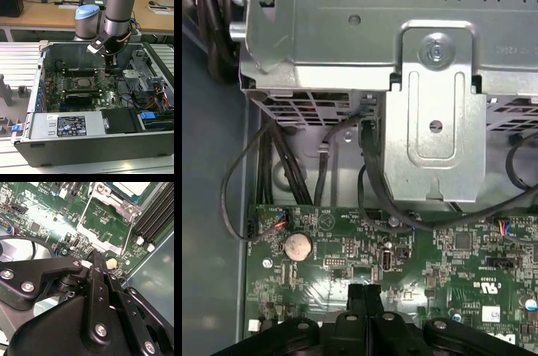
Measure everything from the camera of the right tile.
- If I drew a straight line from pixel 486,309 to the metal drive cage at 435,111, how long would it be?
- About 16.1 centimeters.
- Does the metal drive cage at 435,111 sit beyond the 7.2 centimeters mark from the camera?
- Yep.
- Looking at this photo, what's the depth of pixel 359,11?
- About 14.5 centimeters.
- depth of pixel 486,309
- About 22.1 centimeters.
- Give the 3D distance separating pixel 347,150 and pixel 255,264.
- About 11.4 centimeters.
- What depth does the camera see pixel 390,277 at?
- About 22.0 centimeters.
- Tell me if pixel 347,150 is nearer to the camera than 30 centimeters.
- Yep.
